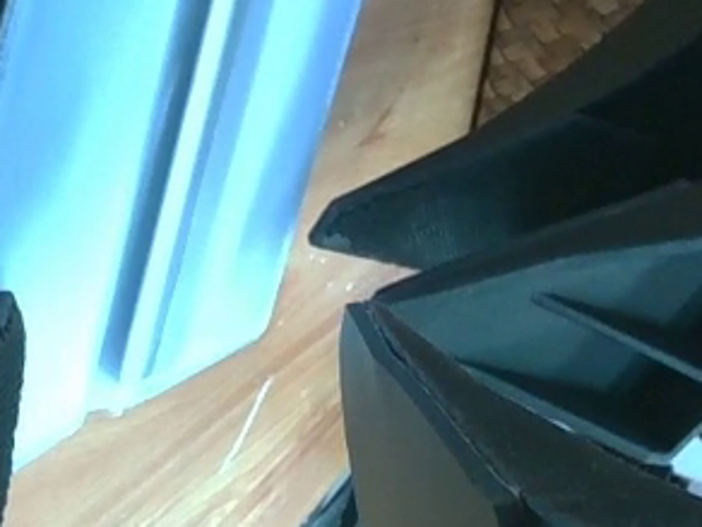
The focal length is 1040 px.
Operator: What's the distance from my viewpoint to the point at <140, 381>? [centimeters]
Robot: Around 19.7 centimeters.
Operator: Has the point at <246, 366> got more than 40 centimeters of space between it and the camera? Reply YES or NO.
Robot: NO.
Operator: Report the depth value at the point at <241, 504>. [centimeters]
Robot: Roughly 36.1 centimeters from the viewpoint.
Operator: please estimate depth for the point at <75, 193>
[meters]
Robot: About 0.147 meters.
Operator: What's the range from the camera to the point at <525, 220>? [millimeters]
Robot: Approximately 257 millimeters.
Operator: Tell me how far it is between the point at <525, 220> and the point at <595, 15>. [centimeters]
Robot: I'd say 16.0 centimeters.
